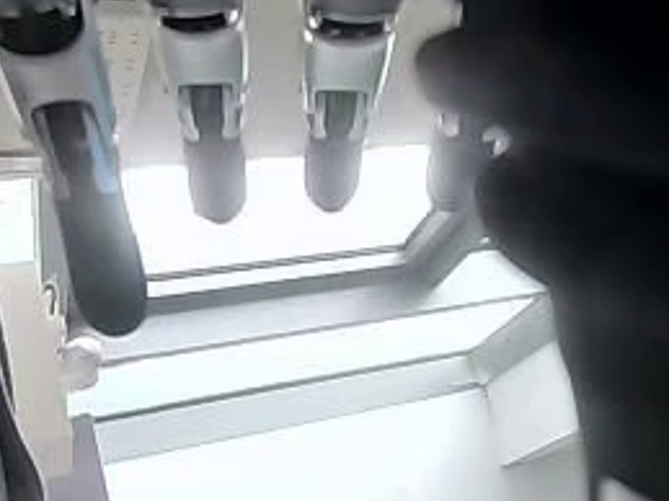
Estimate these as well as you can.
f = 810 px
Tell me how far it is between the spot at pixel (543, 223) and the spot at pixel (231, 179).
(A) 7.2 cm
(B) 13.4 cm
Answer:
(B)
So how far away from us is the spot at pixel (530, 228) in this picture?
(A) 11.9 cm
(B) 6.3 cm
(C) 22.6 cm
Answer:
(B)
How much deeper does the spot at pixel (231, 179) sit in the image than the spot at pixel (543, 223)?
(A) 12.7 cm
(B) 8.6 cm
Answer:
(A)
What's the distance to the spot at pixel (40, 102) from the camera position?
(A) 3.7 cm
(B) 6.8 cm
(C) 12.4 cm
Answer:
(C)
Measure the spot at pixel (435, 65) to the spot at pixel (40, 102), straight line.
(A) 7.5 cm
(B) 14.8 cm
Answer:
(A)
